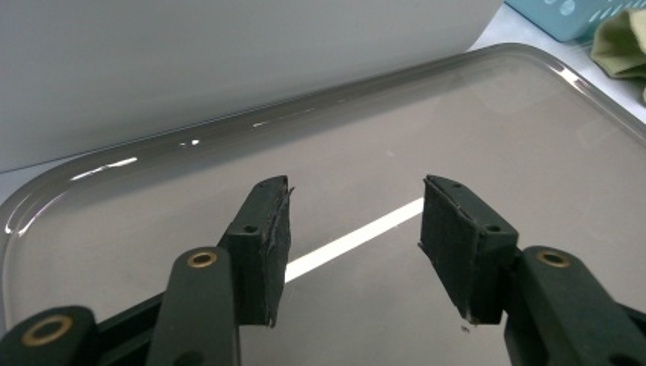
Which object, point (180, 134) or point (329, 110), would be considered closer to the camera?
point (180, 134)

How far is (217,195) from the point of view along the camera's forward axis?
0.133 metres

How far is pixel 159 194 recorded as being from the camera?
12.9 centimetres

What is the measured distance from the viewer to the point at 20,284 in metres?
0.104

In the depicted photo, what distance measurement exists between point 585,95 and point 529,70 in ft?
0.128

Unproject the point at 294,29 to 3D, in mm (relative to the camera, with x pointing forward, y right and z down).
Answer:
(129, -11, -60)

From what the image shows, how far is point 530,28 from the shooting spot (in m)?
0.257

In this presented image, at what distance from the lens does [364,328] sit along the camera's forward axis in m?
0.115

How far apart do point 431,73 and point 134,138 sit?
0.539 feet

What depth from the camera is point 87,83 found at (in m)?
0.107

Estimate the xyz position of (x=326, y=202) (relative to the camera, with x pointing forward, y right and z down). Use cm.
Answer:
(14.0, 0.1, 0.8)

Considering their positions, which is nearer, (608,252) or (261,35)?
(261,35)

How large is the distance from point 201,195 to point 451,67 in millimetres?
168

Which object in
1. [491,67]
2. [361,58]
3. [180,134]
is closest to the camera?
[180,134]

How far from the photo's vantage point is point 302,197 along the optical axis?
0.139 meters

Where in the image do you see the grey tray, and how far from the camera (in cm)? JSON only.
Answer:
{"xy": [456, 113], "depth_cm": 18.5}

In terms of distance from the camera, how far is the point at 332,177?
0.148m
